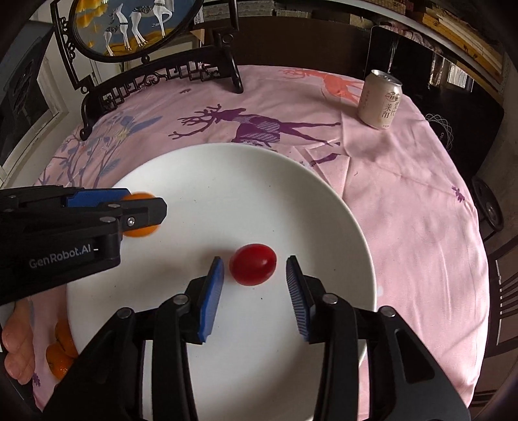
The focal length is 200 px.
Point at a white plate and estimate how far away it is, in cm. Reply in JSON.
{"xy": [229, 196], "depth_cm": 18.3}
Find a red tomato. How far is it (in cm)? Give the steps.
Position in the image: (254, 262)
Edges: (232, 274), (275, 253)
Size in pixels = √((275 - 232)² + (274 - 253)²) = 48 px
Physical size ≈ 3.3 cm
Distance from the camera = focal length · physical size / size in pixels = 200 · 3.3 / 48 = 13.8 cm
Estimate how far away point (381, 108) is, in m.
0.227
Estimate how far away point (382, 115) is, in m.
0.237
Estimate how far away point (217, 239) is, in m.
0.164
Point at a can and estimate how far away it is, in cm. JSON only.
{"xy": [382, 92], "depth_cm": 20.9}
